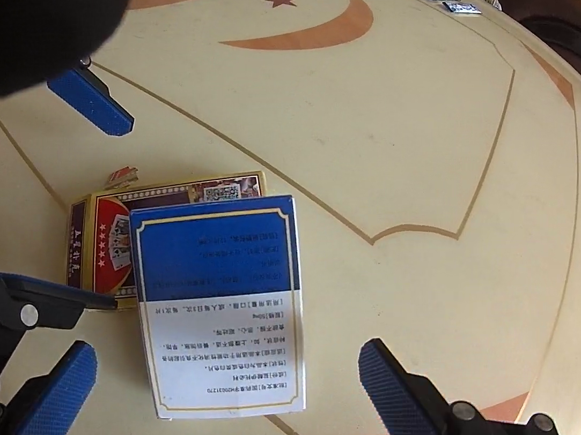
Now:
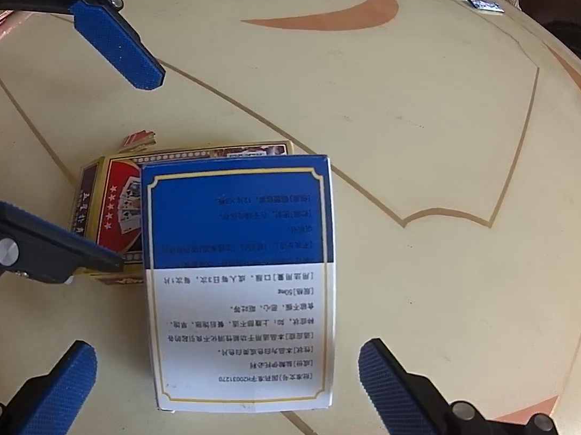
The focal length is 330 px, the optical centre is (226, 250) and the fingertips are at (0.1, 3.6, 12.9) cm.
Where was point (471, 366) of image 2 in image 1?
[439, 369]
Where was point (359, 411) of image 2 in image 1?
[329, 413]
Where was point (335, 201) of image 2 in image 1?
[300, 235]
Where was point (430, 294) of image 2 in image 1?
[397, 306]
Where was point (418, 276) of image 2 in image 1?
[386, 290]
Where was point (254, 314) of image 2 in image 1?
[234, 336]
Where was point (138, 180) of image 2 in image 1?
[125, 220]
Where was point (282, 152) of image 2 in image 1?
[255, 186]
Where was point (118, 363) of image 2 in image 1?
[119, 378]
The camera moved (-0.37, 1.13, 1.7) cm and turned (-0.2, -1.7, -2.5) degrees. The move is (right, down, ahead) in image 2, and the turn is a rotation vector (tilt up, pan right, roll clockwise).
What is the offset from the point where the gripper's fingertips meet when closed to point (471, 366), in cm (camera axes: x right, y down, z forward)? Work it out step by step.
In image 1: (439, 369)
Lens distortion: too large to triangulate
Estimated depth ≈ 11.4 cm
Right of the camera ≈ 11.3 cm
Down from the camera ≈ 5.4 cm
From the fingertips = (right, down, depth) − fingertips = (11.3, 5.4, 11.4) − (0.1, 3.6, 12.9) = (11.2, 1.8, -1.5) cm
Between the fingers? no
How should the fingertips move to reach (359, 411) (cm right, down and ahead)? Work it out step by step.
In image 1: (329, 413)
Lens distortion: too large to triangulate
Estimated depth ≈ 11.5 cm
Right of the camera ≈ 5.4 cm
Down from the camera ≈ 6.6 cm
From the fingertips = (right, down, depth) − fingertips = (5.4, 6.6, 11.5) − (0.1, 3.6, 12.9) = (5.3, 3.0, -1.4) cm
Between the fingers? no
